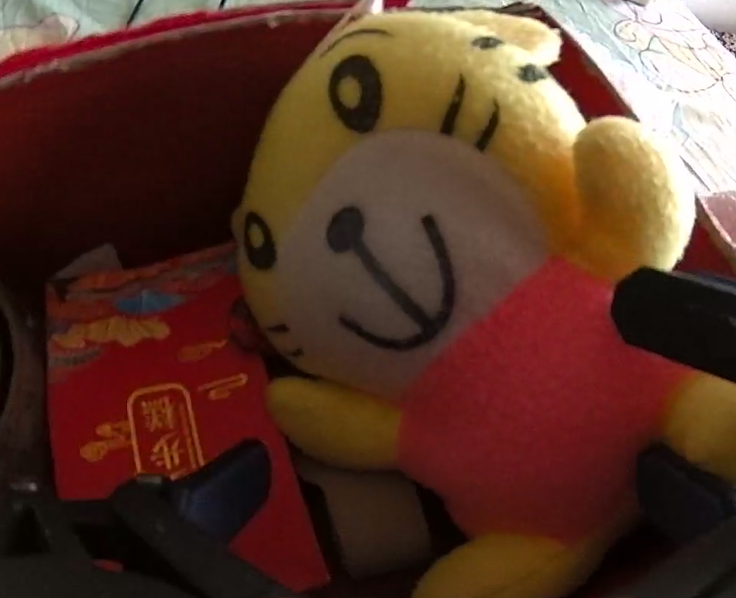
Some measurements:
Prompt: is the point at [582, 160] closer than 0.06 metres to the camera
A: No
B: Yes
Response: A

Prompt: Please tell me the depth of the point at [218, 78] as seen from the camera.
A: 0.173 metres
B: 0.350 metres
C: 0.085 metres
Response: A

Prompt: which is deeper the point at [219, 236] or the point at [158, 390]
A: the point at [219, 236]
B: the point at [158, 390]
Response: A

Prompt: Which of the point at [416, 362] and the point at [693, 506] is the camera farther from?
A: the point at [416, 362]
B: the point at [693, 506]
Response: A

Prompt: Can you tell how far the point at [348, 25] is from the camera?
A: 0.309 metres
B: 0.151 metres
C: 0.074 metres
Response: B

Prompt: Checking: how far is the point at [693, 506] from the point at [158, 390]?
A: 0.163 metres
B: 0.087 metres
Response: A

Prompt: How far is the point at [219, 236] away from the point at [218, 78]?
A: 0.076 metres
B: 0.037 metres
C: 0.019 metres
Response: A

